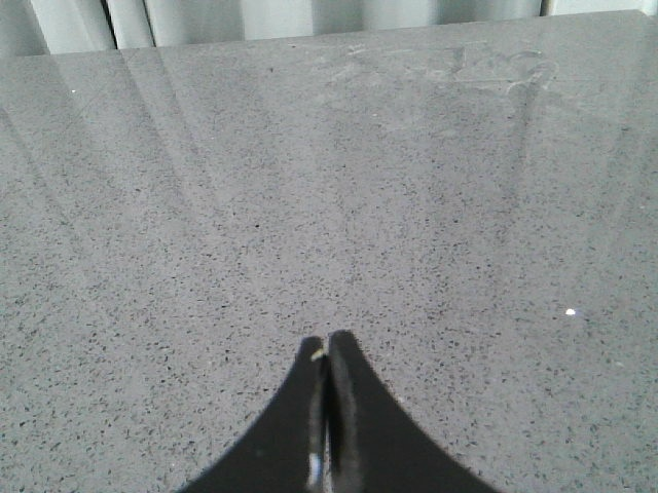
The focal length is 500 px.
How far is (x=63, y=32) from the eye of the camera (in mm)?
722

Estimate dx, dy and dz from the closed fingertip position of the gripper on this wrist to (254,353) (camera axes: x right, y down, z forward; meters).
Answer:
(-0.045, 0.038, 0.179)

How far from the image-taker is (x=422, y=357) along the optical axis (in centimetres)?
28.3

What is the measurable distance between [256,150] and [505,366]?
299mm

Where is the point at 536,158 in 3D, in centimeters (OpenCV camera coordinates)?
(17.5, -6.3, 42.3)

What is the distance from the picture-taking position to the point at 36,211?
0.43 m

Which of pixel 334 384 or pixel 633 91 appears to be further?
pixel 633 91

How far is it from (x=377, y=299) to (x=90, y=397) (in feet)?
0.57

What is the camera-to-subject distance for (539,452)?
0.781 ft

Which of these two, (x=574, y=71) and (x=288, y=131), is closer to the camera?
(x=288, y=131)

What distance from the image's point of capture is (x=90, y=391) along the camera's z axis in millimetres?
286

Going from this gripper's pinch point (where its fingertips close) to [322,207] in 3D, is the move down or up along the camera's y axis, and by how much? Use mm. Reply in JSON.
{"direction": "up", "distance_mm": 53}

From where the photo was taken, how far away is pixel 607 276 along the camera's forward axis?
31.7 centimetres

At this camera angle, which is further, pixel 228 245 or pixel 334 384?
pixel 228 245

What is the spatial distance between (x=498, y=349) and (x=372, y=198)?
0.529ft

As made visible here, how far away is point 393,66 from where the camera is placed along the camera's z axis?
59.5 cm

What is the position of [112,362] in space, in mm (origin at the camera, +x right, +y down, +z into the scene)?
(-126, 75, 301)

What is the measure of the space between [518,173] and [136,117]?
39.6 cm

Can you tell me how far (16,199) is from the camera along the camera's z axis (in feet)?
1.47

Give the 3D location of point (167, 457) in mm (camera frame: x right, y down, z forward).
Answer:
(-78, 110, 252)

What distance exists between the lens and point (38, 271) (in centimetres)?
37.0

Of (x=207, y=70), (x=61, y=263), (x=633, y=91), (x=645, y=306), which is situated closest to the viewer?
(x=645, y=306)

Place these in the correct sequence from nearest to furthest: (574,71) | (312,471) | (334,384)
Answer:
(312,471) → (334,384) → (574,71)

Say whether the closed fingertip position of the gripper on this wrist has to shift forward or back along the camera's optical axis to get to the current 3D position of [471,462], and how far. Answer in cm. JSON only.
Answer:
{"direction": "forward", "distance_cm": 12.1}

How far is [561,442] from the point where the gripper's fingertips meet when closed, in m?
0.18

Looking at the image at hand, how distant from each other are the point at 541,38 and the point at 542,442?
0.53 m

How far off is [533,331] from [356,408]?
23.9cm
